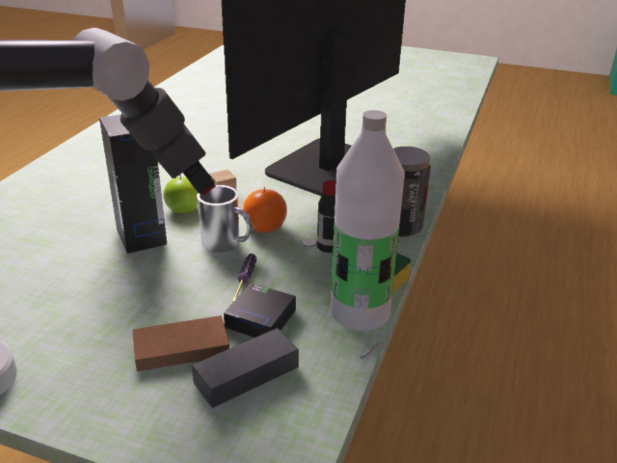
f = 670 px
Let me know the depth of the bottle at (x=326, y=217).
1088 mm, roughly.
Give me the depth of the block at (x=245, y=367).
842 mm, roughly.
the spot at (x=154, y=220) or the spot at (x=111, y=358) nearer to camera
Should be the spot at (x=111, y=358).
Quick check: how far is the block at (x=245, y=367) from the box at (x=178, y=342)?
Straight line: 111 mm.
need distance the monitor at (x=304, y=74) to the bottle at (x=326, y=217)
Somewhere around 298 mm.
